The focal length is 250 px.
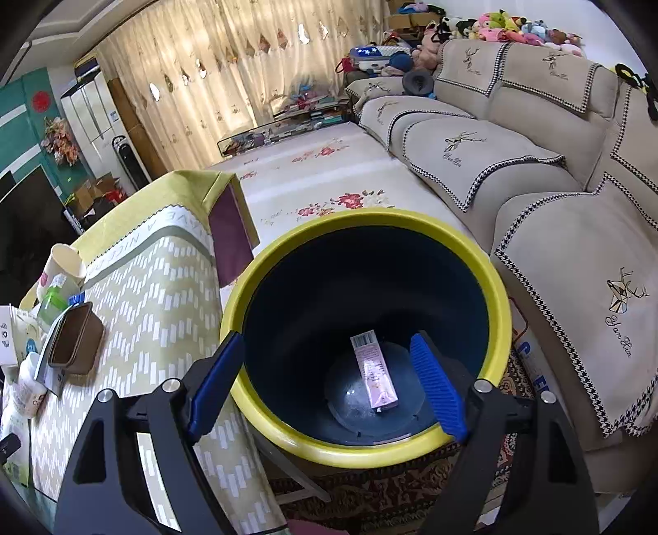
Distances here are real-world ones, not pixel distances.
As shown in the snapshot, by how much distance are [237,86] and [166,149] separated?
40.13 inches

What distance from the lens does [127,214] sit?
0.298 meters

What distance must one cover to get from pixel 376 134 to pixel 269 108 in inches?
58.20

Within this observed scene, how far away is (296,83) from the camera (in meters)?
2.056

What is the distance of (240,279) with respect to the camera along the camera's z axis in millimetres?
224

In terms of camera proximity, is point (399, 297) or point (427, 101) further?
point (427, 101)

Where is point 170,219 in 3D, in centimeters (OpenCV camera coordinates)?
(-18.4, -6.0, 25.4)

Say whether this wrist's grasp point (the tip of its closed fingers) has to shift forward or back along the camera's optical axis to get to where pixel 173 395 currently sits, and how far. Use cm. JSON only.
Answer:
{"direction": "back", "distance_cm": 6.6}

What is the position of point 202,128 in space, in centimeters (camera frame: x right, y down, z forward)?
(-130.9, -149.3, 213.8)

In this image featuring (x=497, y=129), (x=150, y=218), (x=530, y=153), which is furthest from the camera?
(x=497, y=129)

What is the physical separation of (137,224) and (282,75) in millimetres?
2555

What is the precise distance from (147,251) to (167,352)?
14.3cm

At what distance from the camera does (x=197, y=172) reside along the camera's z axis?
1.217 ft

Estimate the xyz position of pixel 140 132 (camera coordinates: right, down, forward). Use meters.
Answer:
(-1.949, -1.439, 1.809)

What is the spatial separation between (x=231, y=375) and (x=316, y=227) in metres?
0.186

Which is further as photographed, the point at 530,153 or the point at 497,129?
the point at 497,129

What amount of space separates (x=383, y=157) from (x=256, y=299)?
4.570 ft

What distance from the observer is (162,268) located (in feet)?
0.643

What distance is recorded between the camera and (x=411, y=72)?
1.353 meters

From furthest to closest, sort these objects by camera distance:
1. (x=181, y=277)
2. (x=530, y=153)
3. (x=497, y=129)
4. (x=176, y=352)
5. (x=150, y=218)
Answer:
(x=497, y=129), (x=530, y=153), (x=150, y=218), (x=181, y=277), (x=176, y=352)

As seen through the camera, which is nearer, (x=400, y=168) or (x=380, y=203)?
(x=380, y=203)

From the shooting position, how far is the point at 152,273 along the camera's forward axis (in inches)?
7.68

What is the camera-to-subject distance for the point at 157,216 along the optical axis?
0.264 m

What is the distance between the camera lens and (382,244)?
259 mm

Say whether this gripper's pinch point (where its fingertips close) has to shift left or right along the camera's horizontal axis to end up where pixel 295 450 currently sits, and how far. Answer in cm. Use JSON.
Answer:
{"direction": "left", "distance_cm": 1.9}

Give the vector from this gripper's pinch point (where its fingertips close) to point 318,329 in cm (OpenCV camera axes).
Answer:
(-1.1, 3.8, 18.1)

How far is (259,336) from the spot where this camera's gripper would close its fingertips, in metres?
0.119
